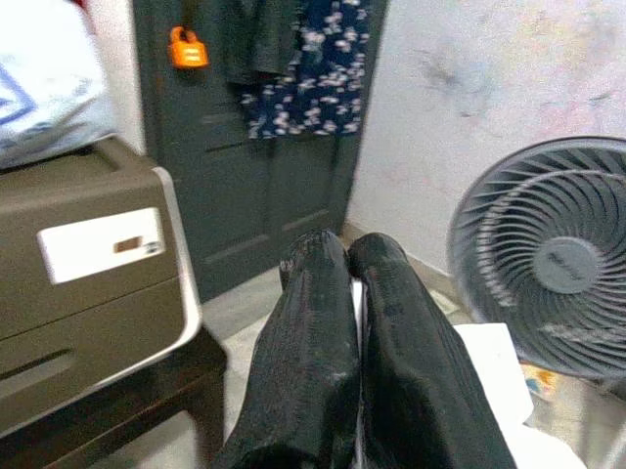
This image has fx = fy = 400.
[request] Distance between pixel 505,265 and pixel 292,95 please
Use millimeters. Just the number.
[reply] 777
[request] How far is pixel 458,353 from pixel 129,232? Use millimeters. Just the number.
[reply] 392
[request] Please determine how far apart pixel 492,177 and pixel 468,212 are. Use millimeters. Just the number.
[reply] 50
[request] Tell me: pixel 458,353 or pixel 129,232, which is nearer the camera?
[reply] pixel 458,353
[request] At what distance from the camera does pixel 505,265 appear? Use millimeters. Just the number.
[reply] 481
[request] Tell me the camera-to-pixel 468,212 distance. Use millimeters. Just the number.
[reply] 483
